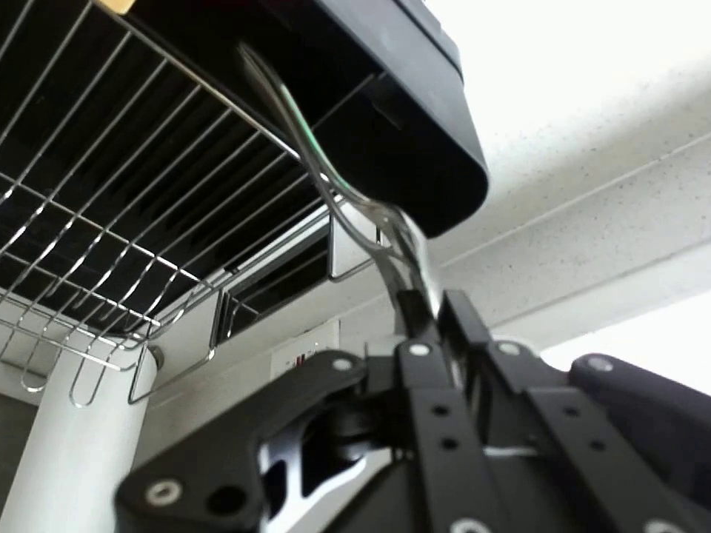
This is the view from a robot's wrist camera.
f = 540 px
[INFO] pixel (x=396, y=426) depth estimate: 117 mm
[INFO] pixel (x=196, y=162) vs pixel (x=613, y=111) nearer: pixel (x=196, y=162)
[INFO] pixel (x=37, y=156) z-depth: 396 mm
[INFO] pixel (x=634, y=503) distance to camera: 75 mm
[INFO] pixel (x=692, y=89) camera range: 467 mm
